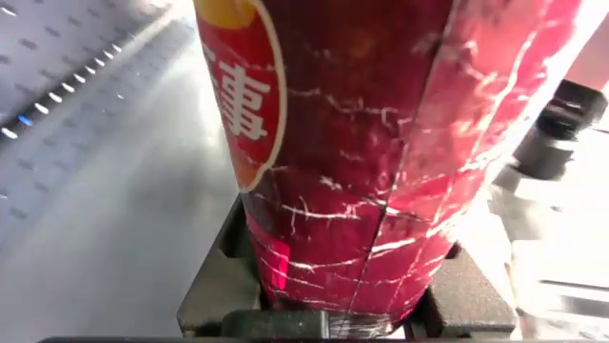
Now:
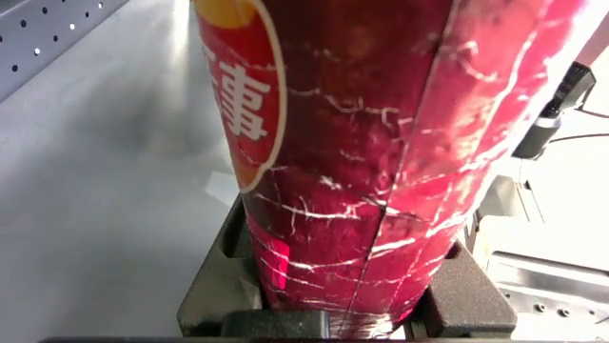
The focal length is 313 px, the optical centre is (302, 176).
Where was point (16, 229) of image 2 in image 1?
[94, 296]
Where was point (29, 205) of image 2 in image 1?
[102, 272]
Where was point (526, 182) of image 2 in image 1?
[553, 206]
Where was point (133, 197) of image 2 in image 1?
[191, 256]
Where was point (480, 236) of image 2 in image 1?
[517, 264]
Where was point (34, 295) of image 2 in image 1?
out of view
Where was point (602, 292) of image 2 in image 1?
out of view
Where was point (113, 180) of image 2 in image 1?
[171, 241]
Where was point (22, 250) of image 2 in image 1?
[101, 316]
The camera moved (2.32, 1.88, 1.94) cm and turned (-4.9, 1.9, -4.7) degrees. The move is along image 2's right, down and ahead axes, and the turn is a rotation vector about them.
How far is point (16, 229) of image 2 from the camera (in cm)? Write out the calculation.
Match in image 1: (94, 296)
Lens distortion: small
Corrected for the turn = (94, 296) rotated by (4.9, -1.9, 4.7) degrees = (76, 251)
Shift in x = 76 - 16 = 60 px
Pixels from centre = 76 - 302 = -226 px
Depth = (focal length × move right - pixels from centre × move ahead) / shift = (313 × 2.32 - (-226) × 1.94) / 60 = (726.16 - (-438.44)) / 60 = 1164.6 / 60 = 19.4 cm
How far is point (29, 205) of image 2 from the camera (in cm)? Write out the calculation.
Match in image 1: (102, 272)
Lens distortion: small
Corrected for the turn = (102, 272) rotated by (4.9, -1.9, 4.7) degrees = (85, 228)
Shift in x = 85 - 29 = 56 px
Pixels from centre = 85 - 302 = -217 px
Depth = (focal length × move right - pixels from centre × move ahead) / shift = (313 × 2.32 - (-217) × 1.94) / 56 = (726.16 - (-420.98)) / 56 = 1147.14 / 56 = 20.5 cm
